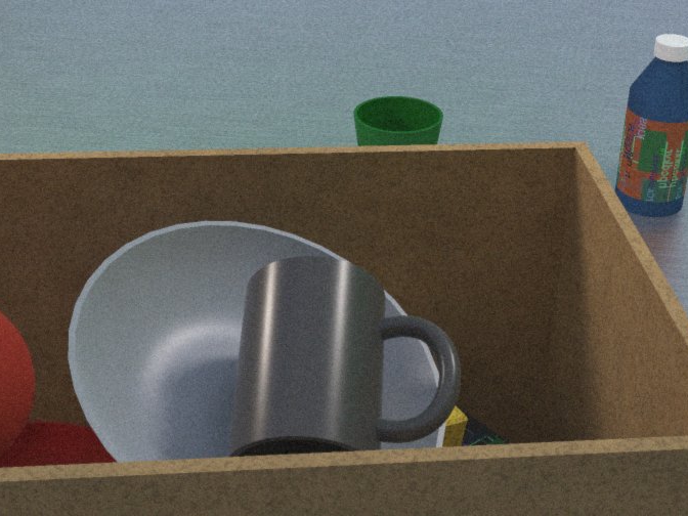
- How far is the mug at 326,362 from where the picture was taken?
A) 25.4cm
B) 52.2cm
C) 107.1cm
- B
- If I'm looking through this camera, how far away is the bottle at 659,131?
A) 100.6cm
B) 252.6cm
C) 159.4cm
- A
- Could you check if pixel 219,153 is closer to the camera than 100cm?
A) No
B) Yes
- B
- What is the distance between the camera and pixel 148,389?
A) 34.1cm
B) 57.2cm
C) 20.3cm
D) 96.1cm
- B
